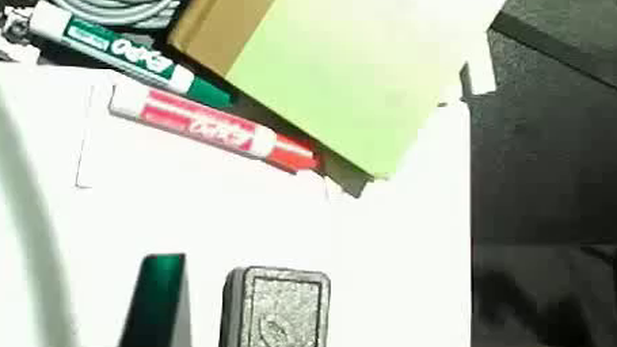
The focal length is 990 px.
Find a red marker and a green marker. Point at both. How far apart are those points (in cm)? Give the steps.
Red marker: pixel (145, 106), depth ≈ 54.1 cm
Green marker: pixel (25, 18), depth ≈ 53.7 cm
Offset across the image ≈ 8.0 cm
Depth offset = 54.1 − 53.7 = 0.4 cm
Total distance = √(offset across the image² + depth offset²) = √(8.0² + 0.4²) = 8.0 cm
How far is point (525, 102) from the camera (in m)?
0.65
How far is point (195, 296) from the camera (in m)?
0.55
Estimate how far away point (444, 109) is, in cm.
59.0
